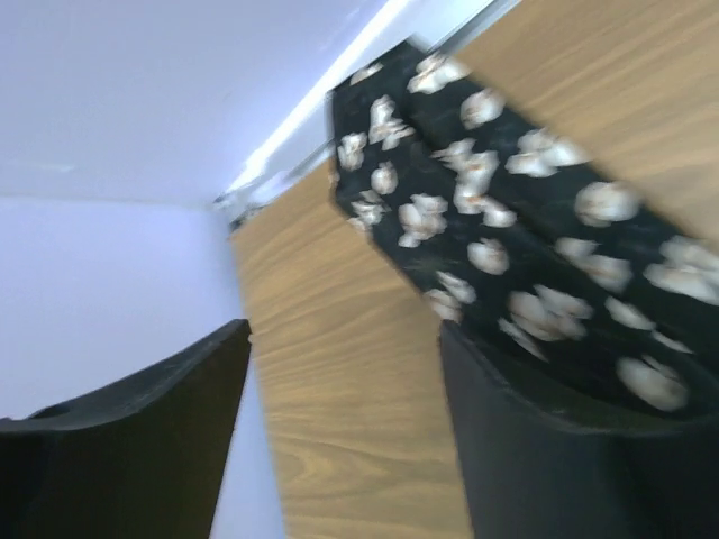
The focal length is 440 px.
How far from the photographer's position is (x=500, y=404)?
8.9 centimetres

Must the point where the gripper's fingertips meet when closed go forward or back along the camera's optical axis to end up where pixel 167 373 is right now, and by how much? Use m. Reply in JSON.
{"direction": "back", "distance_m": 0.052}

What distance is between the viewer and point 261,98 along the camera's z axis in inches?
9.54

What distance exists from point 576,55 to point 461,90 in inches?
1.55

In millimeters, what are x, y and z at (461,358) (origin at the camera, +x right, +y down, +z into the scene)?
(28, 24, 125)

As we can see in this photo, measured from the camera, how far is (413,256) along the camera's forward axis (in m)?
0.174

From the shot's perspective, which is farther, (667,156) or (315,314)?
(315,314)

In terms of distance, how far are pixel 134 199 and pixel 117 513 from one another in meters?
0.298

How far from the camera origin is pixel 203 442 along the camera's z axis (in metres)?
0.108

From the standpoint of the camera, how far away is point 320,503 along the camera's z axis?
0.818 feet

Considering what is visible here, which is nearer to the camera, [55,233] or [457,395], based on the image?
[457,395]

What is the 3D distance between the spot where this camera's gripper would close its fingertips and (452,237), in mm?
50

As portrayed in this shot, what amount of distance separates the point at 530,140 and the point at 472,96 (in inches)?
1.13

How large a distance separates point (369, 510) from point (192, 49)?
231 millimetres

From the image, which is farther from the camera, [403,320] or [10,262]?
[10,262]

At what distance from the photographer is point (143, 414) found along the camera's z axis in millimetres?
80

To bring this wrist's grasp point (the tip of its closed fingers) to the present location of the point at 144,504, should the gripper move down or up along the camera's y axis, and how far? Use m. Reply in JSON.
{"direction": "down", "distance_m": 0.024}

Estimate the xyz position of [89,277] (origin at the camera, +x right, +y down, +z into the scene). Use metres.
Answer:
(-0.187, 0.002, 0.299)

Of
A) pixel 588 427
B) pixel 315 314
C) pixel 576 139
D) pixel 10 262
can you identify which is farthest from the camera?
pixel 10 262

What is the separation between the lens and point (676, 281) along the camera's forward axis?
109 millimetres

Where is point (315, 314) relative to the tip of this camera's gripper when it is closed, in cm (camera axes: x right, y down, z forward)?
(-1.9, 0.3, 8.9)

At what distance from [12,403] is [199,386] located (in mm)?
231

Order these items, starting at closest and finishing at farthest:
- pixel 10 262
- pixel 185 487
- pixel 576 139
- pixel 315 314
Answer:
1. pixel 185 487
2. pixel 576 139
3. pixel 315 314
4. pixel 10 262

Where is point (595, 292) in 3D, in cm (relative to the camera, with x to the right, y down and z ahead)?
(6.6, 0.5, 12.3)

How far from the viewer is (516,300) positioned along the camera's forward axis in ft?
0.464

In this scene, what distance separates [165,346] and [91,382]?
5.1 cm

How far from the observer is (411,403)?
0.186m
